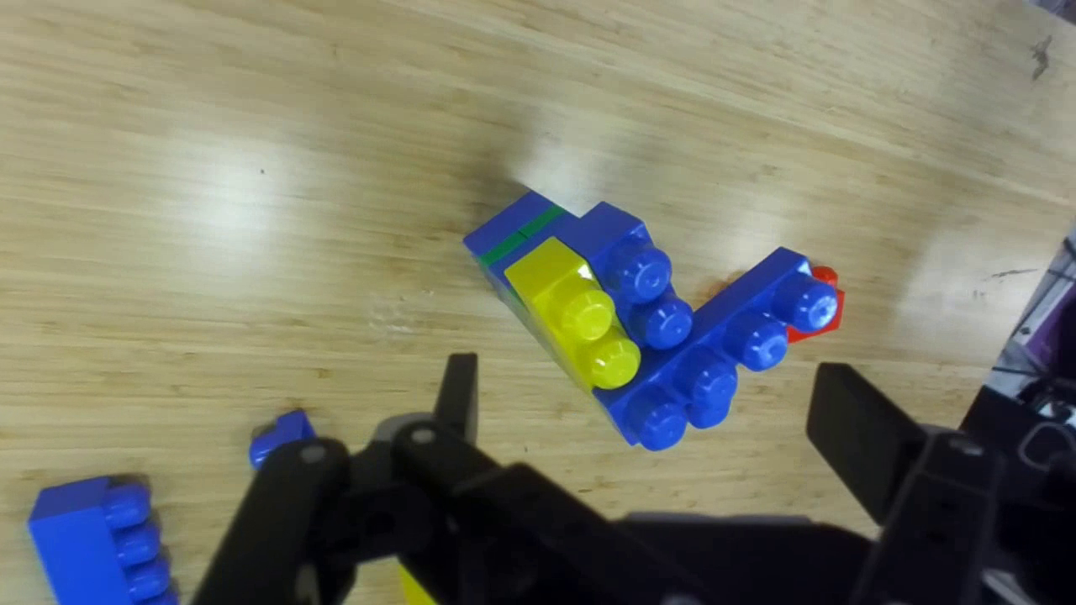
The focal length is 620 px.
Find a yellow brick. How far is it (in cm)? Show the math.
Location: (566, 299)
Opposite edges: (532, 250), (621, 385)
Span in pixels = sqrt((621 - 532)^2 + (385 - 250)^2) = 162 px
Actual span: about 7.8 cm
Distance = focal length * actual span / span in pixels = 620 * 7.8 / 162 = 29.9 cm
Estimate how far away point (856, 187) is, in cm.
57.0
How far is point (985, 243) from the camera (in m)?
0.69
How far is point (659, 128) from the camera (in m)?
0.46
